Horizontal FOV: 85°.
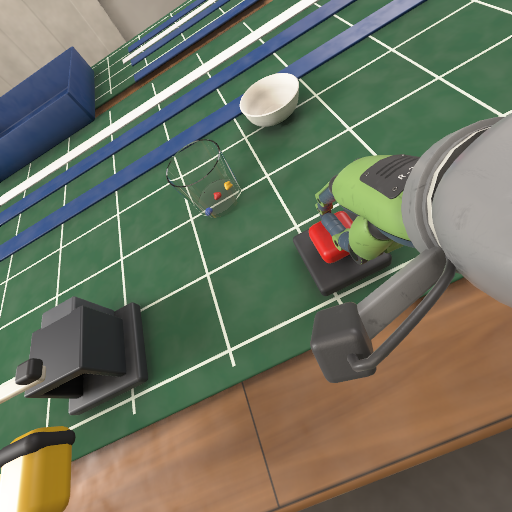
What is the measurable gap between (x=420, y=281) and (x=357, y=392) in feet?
0.76

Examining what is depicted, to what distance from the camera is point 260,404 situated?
0.32m

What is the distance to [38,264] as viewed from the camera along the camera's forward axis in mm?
594

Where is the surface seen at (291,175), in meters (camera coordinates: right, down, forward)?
(0.057, -0.130, 0.448)

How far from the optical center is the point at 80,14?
1.93 m

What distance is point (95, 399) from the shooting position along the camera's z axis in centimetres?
36.9

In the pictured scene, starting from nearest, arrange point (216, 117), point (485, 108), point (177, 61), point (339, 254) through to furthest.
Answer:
1. point (339, 254)
2. point (485, 108)
3. point (216, 117)
4. point (177, 61)

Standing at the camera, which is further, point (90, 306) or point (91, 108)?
point (91, 108)

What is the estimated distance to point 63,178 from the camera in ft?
2.35

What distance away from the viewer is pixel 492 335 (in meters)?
0.27

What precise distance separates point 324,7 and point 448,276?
78.8cm

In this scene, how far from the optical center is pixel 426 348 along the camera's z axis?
0.948 feet

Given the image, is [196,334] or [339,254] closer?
[339,254]

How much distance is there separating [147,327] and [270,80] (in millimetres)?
486

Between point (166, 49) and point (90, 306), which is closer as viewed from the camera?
point (90, 306)

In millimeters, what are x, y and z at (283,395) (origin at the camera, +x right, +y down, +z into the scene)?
(31, 160, 318)

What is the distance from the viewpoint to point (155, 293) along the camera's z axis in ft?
1.44

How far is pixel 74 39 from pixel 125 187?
224.8 cm

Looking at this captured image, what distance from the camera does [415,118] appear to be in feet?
1.34

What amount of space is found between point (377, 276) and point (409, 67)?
0.38 meters

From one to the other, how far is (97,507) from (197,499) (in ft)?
0.46

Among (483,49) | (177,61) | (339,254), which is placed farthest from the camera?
(177,61)

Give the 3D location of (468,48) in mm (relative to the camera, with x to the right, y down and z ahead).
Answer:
(331, -323, 433)
